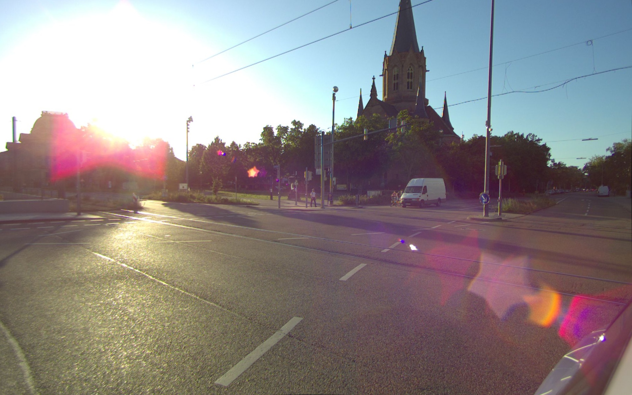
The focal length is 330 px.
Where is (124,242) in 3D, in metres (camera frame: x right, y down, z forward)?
(-4.62, 1.17, 8.09)

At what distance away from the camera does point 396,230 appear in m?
11.6

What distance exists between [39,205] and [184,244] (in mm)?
14468

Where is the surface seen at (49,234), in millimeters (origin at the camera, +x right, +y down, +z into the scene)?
(-7348, 1108, 9155)

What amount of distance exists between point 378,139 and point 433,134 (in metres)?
15.4

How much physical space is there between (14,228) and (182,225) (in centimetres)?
487

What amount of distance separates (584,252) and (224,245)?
29.2 feet

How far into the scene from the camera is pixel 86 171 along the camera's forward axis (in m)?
76.3

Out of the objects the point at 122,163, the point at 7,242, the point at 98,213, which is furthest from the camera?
the point at 122,163

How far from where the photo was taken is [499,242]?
945 centimetres

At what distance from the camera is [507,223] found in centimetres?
1499

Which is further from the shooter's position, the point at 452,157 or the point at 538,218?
the point at 452,157

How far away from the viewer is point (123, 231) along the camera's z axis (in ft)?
33.8

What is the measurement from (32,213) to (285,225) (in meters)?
11.9

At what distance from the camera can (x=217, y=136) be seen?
38453mm

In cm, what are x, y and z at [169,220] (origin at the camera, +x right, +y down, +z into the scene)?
(-611, 111, 1402)

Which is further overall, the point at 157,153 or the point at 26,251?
the point at 157,153

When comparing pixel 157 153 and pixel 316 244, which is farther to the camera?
pixel 157 153

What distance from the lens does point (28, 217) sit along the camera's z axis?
13383 mm

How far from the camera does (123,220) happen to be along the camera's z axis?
13409 mm

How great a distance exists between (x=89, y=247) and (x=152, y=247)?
140cm

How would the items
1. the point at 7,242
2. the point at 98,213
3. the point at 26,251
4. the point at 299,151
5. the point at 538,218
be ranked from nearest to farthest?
1. the point at 26,251
2. the point at 7,242
3. the point at 98,213
4. the point at 538,218
5. the point at 299,151

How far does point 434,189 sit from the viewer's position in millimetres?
31682
